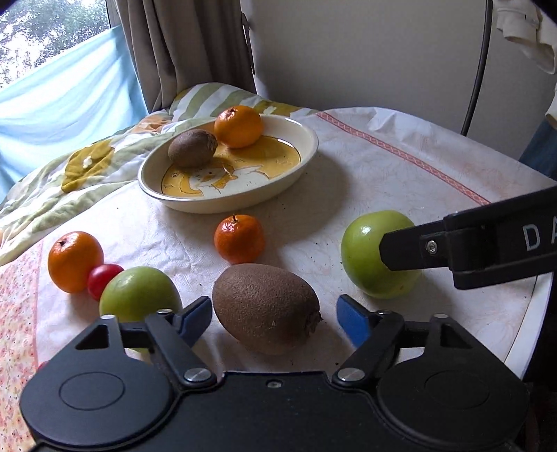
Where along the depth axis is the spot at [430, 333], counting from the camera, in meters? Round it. 0.08m
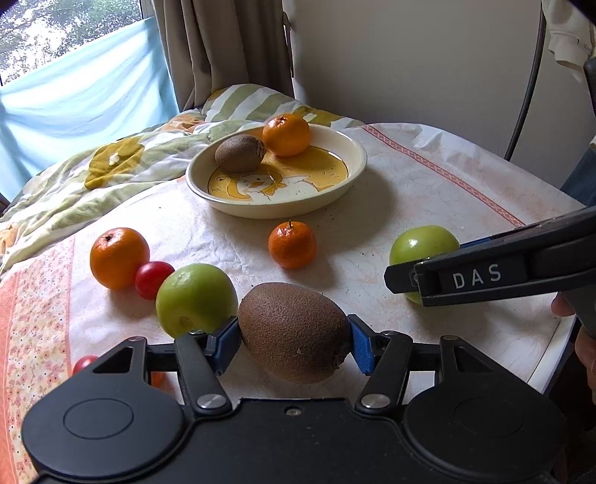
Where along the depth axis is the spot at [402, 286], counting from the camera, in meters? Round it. 0.14m
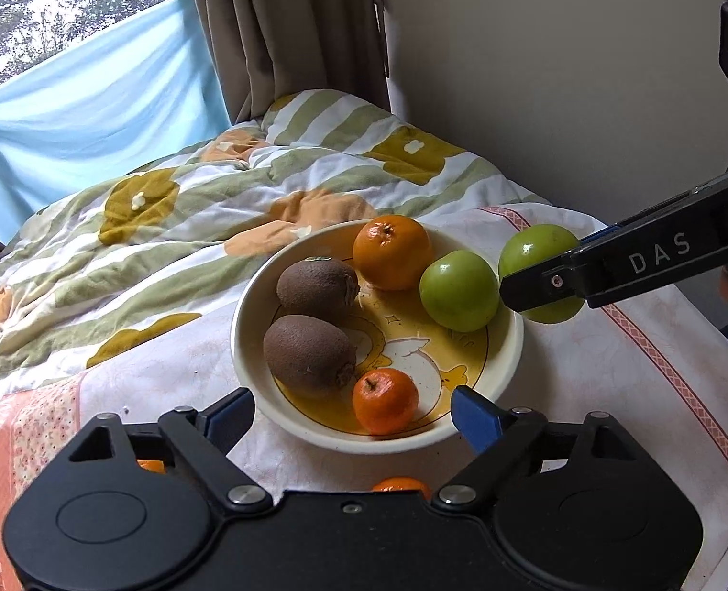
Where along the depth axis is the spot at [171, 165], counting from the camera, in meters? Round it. 0.91m
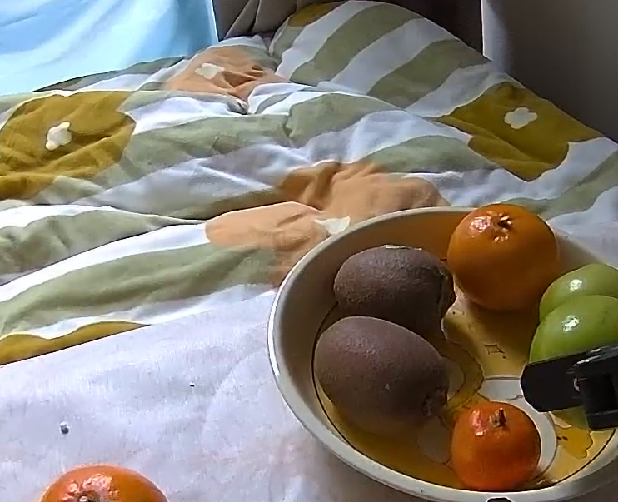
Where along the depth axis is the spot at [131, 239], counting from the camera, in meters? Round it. 0.68m
